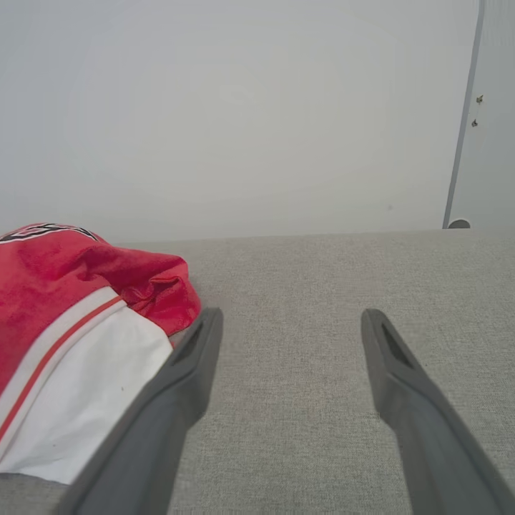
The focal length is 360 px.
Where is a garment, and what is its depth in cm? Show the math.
Location: (51, 290)
Edges: (6, 471), (60, 225)
Size in the image = √((60 - 6)² + (471 - 225)²) = 252 px
Real size ≈ 15.5 cm
Distance = focal length × real size / size in the image = 360 × 15.5 / 252 = 22.1 cm
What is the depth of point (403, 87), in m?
0.525
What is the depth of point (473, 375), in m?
0.249
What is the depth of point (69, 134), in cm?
57.8
